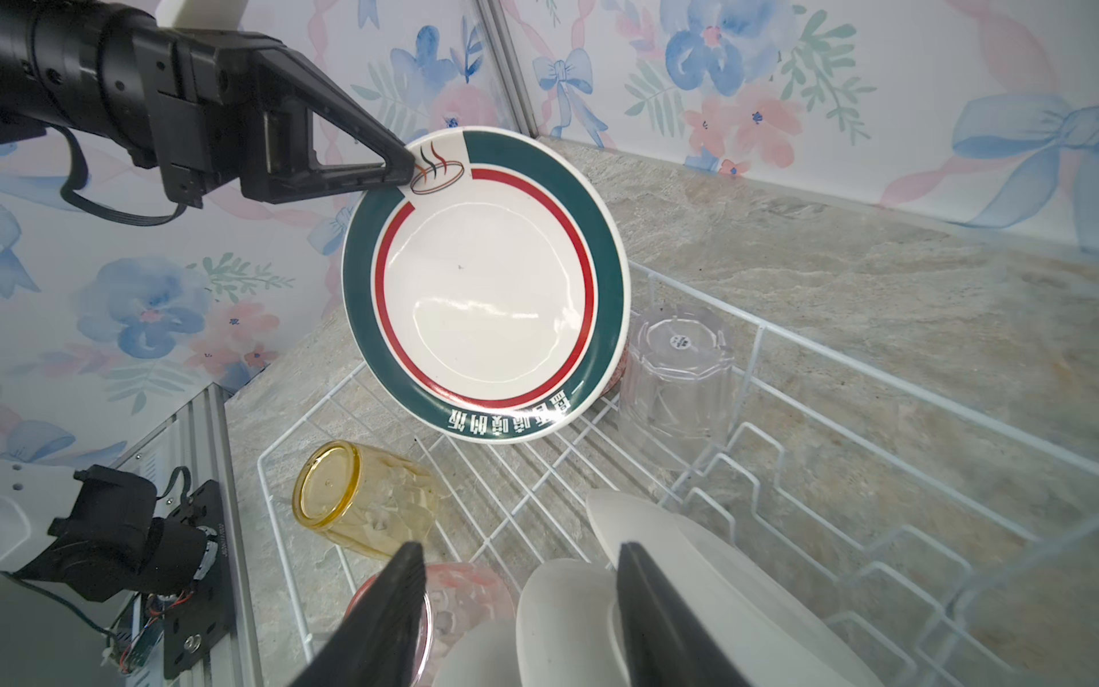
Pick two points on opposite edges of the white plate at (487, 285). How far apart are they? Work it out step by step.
True size ≈ 17.6 cm
Edge pixels: (391, 395), (587, 180)
Apparent size = √((587 − 391)² + (395 − 180)²) = 291 px
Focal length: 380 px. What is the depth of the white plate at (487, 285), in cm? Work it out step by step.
Distance from the camera = focal length × true size / apparent size = 380 × 17.6 / 291 = 23.0 cm
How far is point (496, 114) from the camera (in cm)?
74.5
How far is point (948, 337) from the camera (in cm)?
30.2
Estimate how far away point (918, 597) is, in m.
0.229
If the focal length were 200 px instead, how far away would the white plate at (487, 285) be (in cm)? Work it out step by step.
Distance from the camera = focal length × true size / apparent size = 200 × 17.6 / 291 = 12.1 cm
